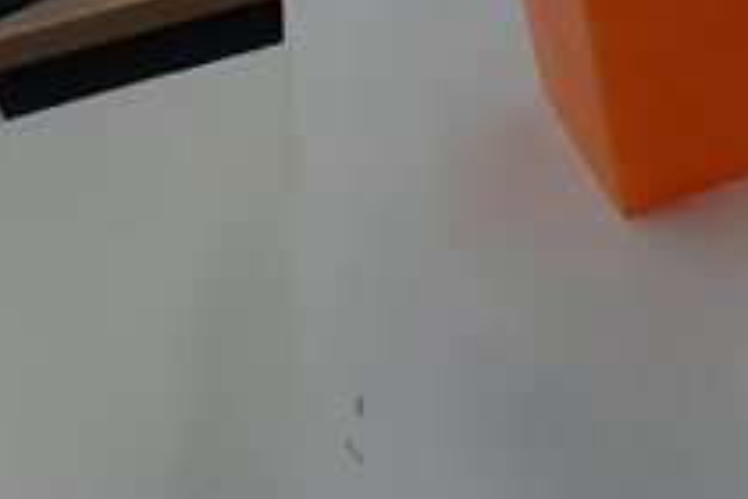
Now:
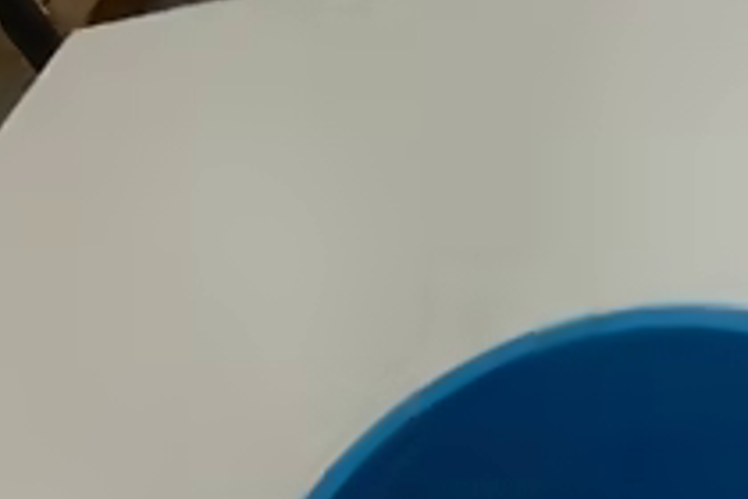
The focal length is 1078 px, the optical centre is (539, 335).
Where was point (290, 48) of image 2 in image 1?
out of view
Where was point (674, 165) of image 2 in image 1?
out of view
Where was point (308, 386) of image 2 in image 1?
out of view
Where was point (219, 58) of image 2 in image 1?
out of view
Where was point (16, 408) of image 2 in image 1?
out of view
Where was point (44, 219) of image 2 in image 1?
out of view
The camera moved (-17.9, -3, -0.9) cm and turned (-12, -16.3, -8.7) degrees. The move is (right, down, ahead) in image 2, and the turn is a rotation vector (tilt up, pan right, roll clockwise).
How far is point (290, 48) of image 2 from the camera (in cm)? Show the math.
Same point in image 1: out of view, so can't triangulate
Depth by eye ≈ 56.5 cm
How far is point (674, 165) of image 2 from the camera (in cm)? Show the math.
Same point in image 1: out of view, so can't triangulate
Depth by eye ≈ 41.5 cm
